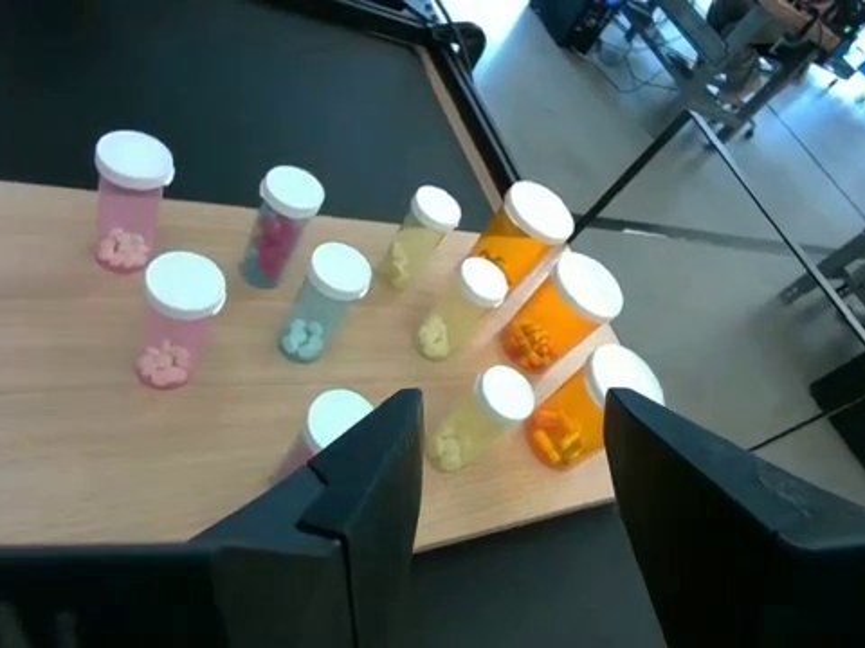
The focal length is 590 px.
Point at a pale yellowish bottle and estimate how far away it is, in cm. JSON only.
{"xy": [473, 296], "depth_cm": 28.5}
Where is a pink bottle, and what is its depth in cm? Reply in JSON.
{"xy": [184, 287], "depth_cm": 20.6}
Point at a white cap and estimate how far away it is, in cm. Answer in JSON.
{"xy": [134, 155], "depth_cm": 22.8}
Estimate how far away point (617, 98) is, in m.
2.949
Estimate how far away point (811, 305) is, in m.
2.580
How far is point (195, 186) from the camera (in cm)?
36.6
